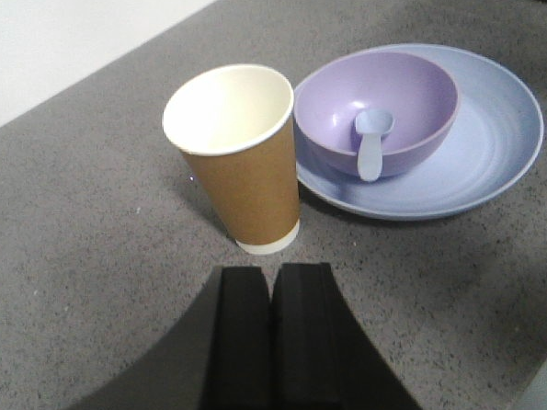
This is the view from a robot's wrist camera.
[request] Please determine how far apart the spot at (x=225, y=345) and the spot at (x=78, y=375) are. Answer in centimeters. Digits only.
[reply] 30.3
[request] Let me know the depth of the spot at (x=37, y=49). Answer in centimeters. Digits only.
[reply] 55.7
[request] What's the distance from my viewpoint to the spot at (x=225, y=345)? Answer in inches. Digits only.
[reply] 3.4
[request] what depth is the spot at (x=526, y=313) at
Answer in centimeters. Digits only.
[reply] 31.0
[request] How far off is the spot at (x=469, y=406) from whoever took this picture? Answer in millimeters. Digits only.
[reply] 283
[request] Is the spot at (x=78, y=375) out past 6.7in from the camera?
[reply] yes
